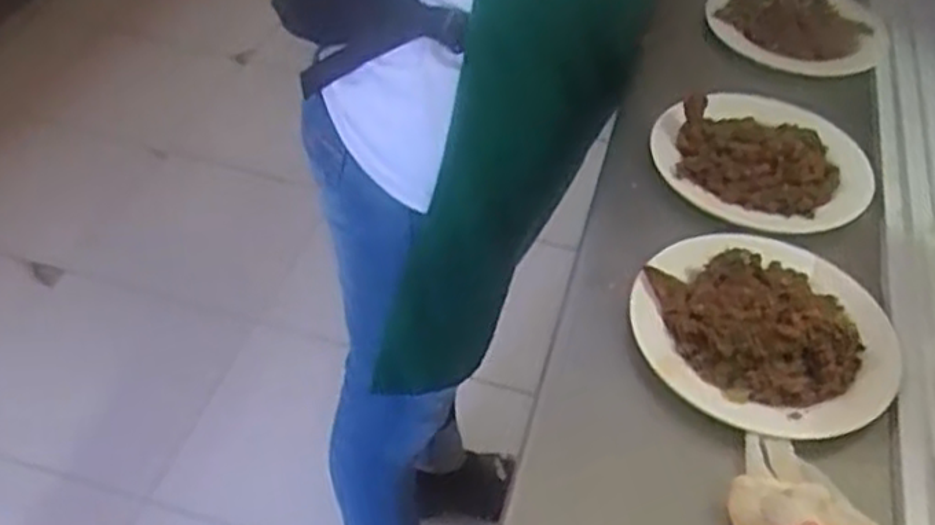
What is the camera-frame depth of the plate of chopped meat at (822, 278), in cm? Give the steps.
Edge pixels: (633, 336), (896, 336)
Actual size across the line of sight ≈ 15.0 cm
Size in the image = 896 - 633 = 263 px
Focal length ≈ 930 px
Depth = focal length × actual size / size in the image = 930 × 15.0 / 263 = 53.0 cm
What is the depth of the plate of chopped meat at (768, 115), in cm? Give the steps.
Edge pixels: (652, 127), (872, 200)
Actual size across the line of sight ≈ 16.1 cm
Size in the image = √((872 - 652)² + (200 - 127)²) = 232 px
Depth = focal length × actual size / size in the image = 930 × 16.1 / 232 = 64.5 cm
